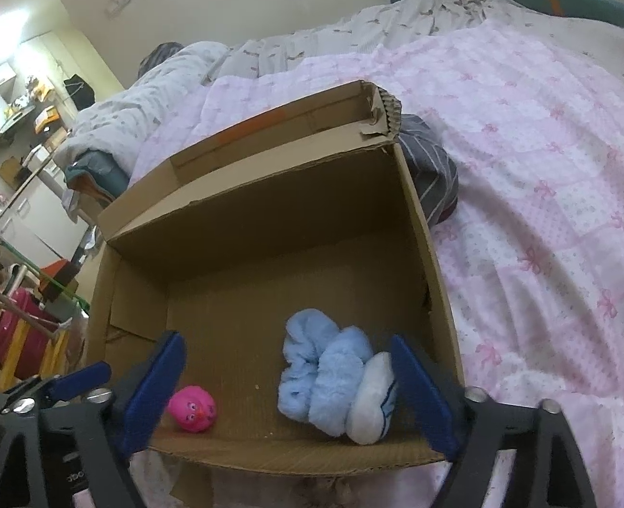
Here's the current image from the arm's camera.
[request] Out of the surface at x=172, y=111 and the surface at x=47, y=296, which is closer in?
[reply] The surface at x=172, y=111.
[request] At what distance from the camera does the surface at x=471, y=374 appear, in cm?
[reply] I'd say 19 centimetres.
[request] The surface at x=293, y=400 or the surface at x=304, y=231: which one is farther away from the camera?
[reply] That's the surface at x=304, y=231.
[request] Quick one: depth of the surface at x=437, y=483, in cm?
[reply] 13 centimetres or so.
